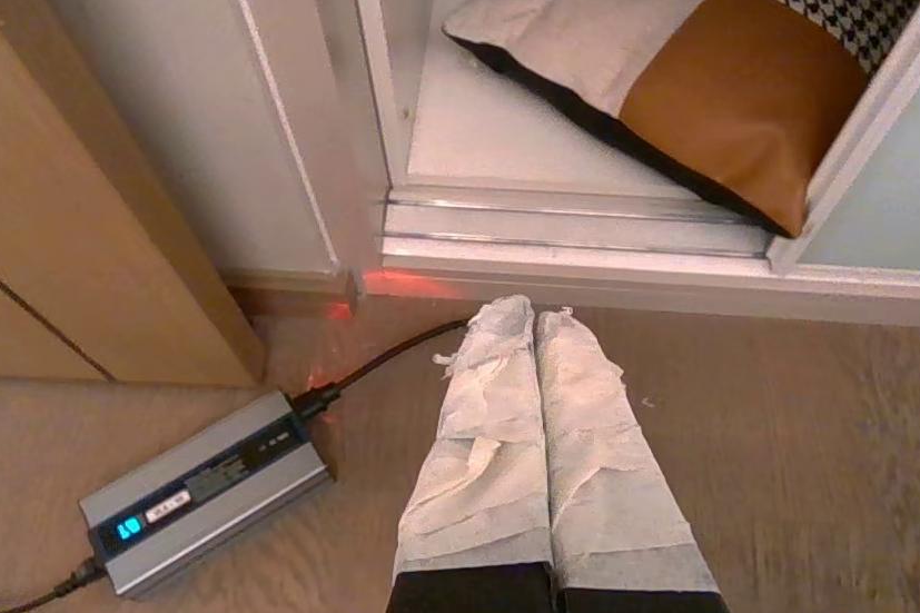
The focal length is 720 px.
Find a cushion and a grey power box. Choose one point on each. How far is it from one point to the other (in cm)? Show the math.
Cushion: pixel (705, 49), depth ≈ 67.1 cm
Grey power box: pixel (246, 466), depth ≈ 67.2 cm
Difference across the image ≈ 57.9 cm
Depth difference = 67.2 - 67.1 = 0.1 cm
Total distance = sqrt(difference across the image^2 + depth difference^2) = sqrt(57.9^2 + 0.1^2) = 57.9 cm
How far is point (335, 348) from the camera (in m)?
0.780
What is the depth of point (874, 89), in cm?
51.5
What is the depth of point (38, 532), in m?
0.706
